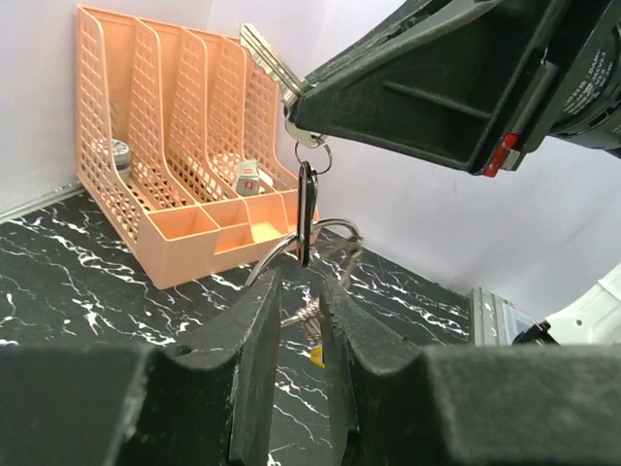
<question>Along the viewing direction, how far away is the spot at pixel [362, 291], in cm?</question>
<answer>~67.6 cm</answer>
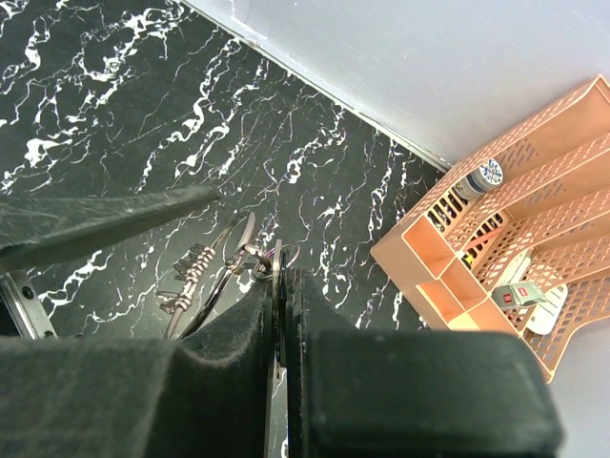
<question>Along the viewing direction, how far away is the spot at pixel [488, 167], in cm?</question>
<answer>~68.3 cm</answer>
